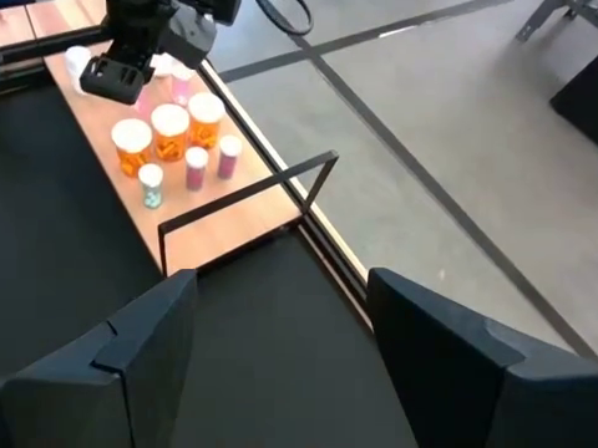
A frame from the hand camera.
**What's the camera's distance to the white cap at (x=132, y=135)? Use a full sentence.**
Looking through the camera, the white cap at (x=132, y=135) is about 475 millimeters away.

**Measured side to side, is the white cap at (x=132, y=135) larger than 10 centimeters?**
No

